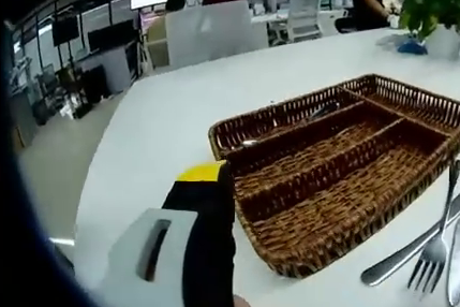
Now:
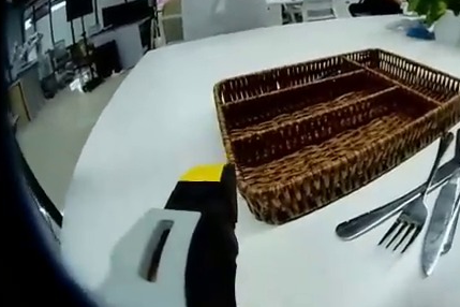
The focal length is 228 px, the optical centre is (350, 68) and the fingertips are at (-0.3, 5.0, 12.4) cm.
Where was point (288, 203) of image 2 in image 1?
[311, 260]
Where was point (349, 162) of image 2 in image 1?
[367, 214]
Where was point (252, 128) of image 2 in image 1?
[255, 175]
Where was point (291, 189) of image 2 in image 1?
[313, 250]
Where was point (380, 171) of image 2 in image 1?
[395, 212]
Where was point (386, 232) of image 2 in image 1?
[411, 274]
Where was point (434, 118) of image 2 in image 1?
[445, 151]
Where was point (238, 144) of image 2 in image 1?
[246, 201]
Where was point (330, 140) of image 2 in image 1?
[339, 182]
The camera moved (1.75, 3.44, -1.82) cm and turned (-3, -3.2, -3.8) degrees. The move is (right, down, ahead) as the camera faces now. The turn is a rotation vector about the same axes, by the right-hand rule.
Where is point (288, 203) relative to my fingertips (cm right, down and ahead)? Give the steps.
In image 1: (311, 260)
Lens distortion: too large to triangulate
Depth ≈ 16.1 cm
Right of the camera ≈ -5.2 cm
Down from the camera ≈ 11.2 cm
Offset = (right, down, depth) - fingertips = (-5.2, 11.2, 16.1) - (-0.3, 5.0, 12.4) = (-4.9, 6.2, 3.7) cm
Would the fingertips close on that exact spot? no
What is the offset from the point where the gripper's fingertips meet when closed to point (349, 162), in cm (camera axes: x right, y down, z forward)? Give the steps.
In image 1: (367, 214)
Lens distortion: too large to triangulate
Depth ≈ 18.9 cm
Right of the camera ≈ -0.1 cm
Down from the camera ≈ 8.3 cm
Offset = (right, down, depth) - fingertips = (-0.1, 8.3, 18.9) - (-0.3, 5.0, 12.4) = (0.2, 3.3, 6.5) cm
Would the fingertips close on that exact spot? no
